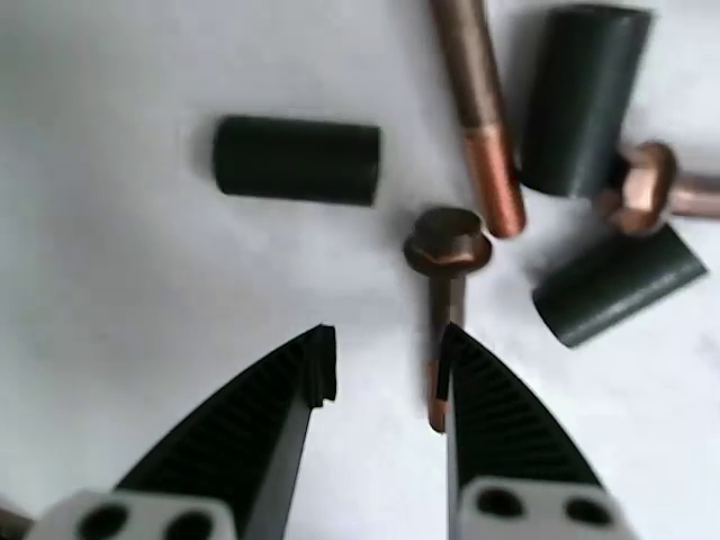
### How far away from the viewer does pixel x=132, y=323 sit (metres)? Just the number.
0.163

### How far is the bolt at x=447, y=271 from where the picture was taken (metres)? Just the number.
0.126

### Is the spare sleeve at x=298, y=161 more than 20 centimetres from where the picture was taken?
no

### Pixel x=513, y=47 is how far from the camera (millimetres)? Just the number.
109

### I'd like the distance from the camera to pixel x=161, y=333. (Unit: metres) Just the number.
0.164

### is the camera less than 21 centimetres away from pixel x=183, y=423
yes

